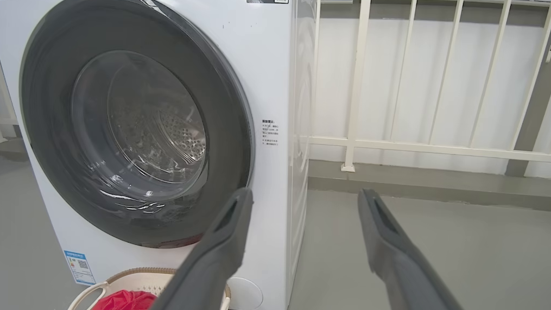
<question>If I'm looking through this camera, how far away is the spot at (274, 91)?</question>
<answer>Close to 473 mm.</answer>
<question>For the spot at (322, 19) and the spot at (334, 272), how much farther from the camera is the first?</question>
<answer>It's 556 mm deeper.</answer>
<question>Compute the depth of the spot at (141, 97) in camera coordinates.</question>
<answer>It's roughly 560 mm from the lens.</answer>
